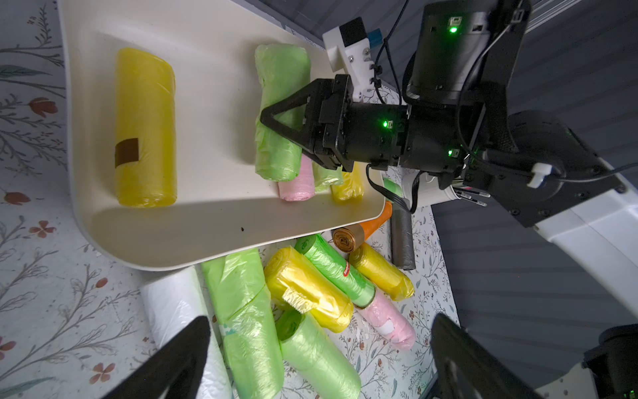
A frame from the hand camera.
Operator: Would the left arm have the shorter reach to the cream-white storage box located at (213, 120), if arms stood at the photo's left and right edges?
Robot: yes
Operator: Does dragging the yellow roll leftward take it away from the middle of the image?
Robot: yes
